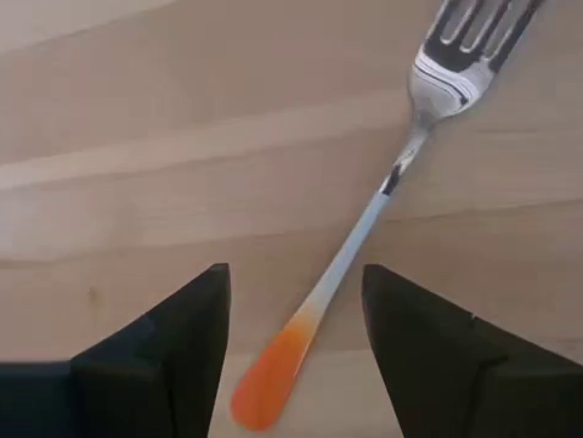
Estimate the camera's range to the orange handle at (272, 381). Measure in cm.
16.1 cm
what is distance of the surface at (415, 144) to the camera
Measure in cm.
14.0 cm
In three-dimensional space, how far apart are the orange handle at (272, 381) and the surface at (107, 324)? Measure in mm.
80 mm
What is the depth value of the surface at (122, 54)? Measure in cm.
15.7 cm
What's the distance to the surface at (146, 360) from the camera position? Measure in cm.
5.8 cm
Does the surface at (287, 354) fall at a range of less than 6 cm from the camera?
no
